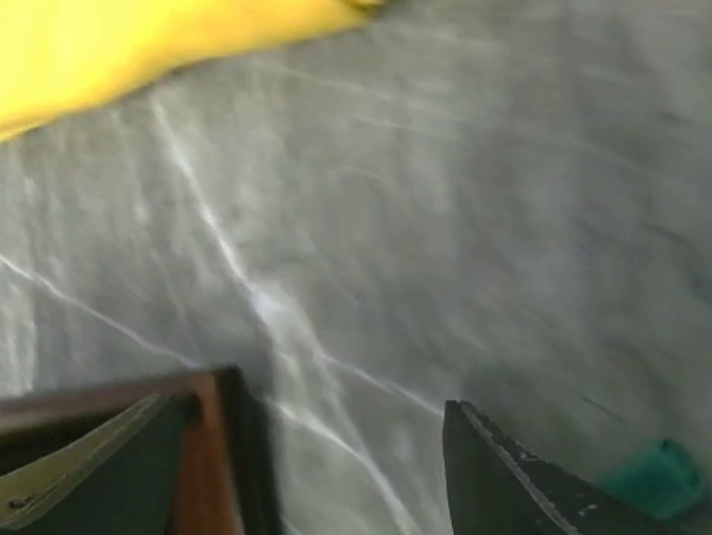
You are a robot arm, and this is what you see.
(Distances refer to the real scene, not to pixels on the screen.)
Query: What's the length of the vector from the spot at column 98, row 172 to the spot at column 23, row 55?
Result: approx. 45 millimeters
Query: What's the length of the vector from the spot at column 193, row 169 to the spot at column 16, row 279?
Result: approx. 126 millimeters
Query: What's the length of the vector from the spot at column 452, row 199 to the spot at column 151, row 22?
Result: approx. 86 millimeters
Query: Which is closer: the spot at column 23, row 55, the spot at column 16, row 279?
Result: the spot at column 23, row 55
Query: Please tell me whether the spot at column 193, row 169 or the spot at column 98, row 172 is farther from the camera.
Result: the spot at column 98, row 172
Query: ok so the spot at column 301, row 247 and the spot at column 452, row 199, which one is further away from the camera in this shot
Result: the spot at column 301, row 247
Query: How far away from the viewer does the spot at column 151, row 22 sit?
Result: approx. 172 millimeters
